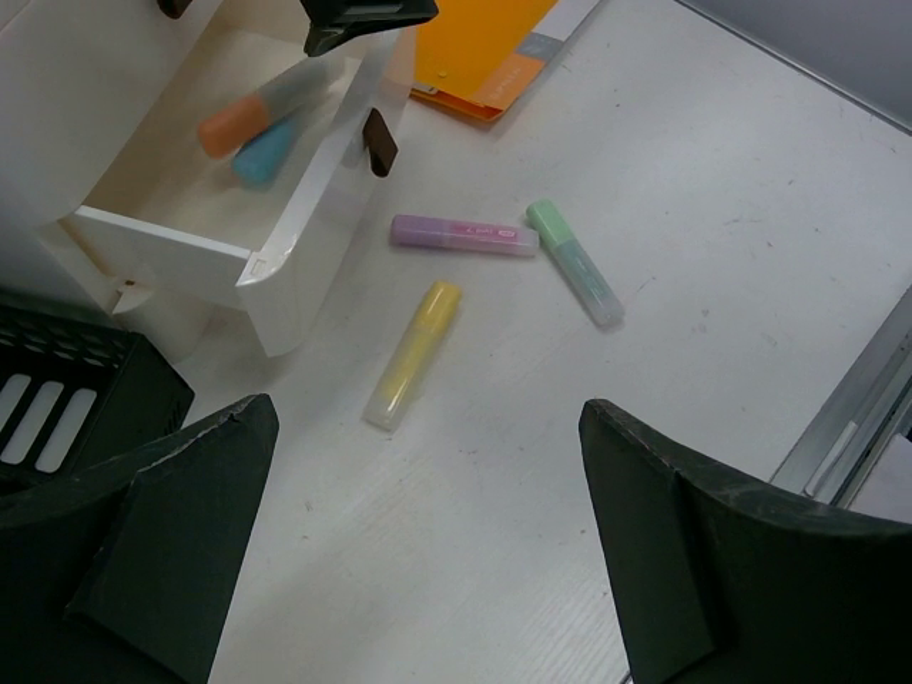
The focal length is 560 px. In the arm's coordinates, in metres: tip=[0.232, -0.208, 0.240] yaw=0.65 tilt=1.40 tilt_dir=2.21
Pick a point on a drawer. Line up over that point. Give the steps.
Drawer: at (235, 260)
Going straight down, the gripper lands at: (409, 554)
Offset right in the image: about -0.088 m
Offset up in the image: about 0.104 m
Image right, in the arm's axes = (cos(yaw), sin(yaw)) = (cos(0.65), sin(0.65)) = (0.796, 0.605)
Image up, in the arm's axes = (-sin(yaw), cos(yaw)) = (-0.605, 0.796)
Move = offset right * image right + offset up * image up = -0.088 * (0.796, 0.605) + 0.104 * (-0.605, 0.796) = (-0.133, 0.030) m
New position = tip + move = (0.232, -0.208) + (-0.133, 0.030) = (0.099, -0.178) m
Distance to move = sqrt((-0.133)^2 + 0.030^2) = 0.136 m
Lined up already (within 0.02 m)? 0.136 >= 0.02, so no
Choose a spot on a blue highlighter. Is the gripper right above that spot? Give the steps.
Blue highlighter: at (258, 163)
Going straight down, the gripper lands at: (409, 554)
Offset right in the image: about -0.107 m
Offset up in the image: about 0.217 m
Image right, in the arm's axes = (cos(yaw), sin(yaw)) = (cos(0.65), sin(0.65)) = (0.796, 0.605)
Image up, in the arm's axes = (-sin(yaw), cos(yaw)) = (-0.605, 0.796)
Move = offset right * image right + offset up * image up = -0.107 * (0.796, 0.605) + 0.217 * (-0.605, 0.796) = (-0.216, 0.108) m
New position = tip + move = (0.232, -0.208) + (-0.216, 0.108) = (0.016, -0.100) m
Distance to move = sqrt((-0.216)^2 + 0.108^2) = 0.241 m
Lined up (within 0.02 m)? 0.241 >= 0.02, so no
